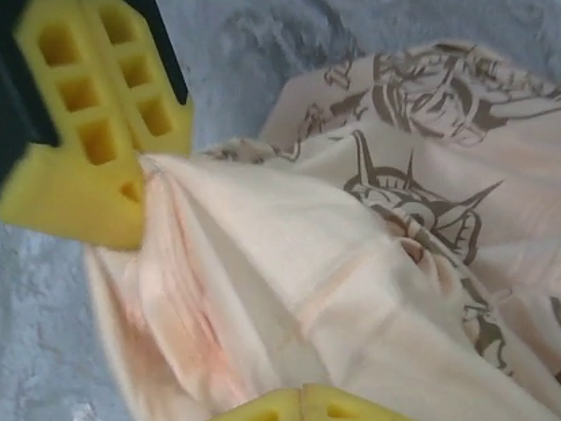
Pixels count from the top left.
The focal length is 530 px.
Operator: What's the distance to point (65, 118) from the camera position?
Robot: 12.3 cm
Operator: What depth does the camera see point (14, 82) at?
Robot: 11.4 cm
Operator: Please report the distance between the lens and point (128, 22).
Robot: 14.2 cm
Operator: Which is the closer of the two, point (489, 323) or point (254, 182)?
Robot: point (254, 182)
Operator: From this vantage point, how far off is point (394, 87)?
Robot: 28.0 cm
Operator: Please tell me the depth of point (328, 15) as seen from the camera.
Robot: 36.6 cm
